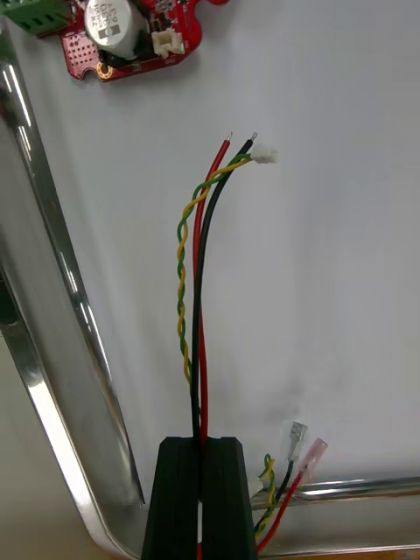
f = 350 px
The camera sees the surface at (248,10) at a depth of 118 mm.
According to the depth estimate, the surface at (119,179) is 139 mm from the camera.
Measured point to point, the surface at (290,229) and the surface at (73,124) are 96 mm apart.
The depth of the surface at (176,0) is 109 mm.
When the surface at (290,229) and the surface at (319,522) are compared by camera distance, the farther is the surface at (319,522).
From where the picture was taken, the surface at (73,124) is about 133 mm away.
